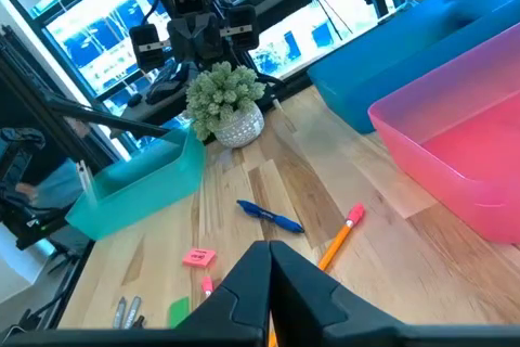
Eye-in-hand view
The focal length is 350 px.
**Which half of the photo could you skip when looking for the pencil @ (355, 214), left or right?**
Left.

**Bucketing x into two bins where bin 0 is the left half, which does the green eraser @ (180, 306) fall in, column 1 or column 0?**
Column 0.

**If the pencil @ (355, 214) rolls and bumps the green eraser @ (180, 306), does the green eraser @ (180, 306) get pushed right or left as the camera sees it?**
Left.

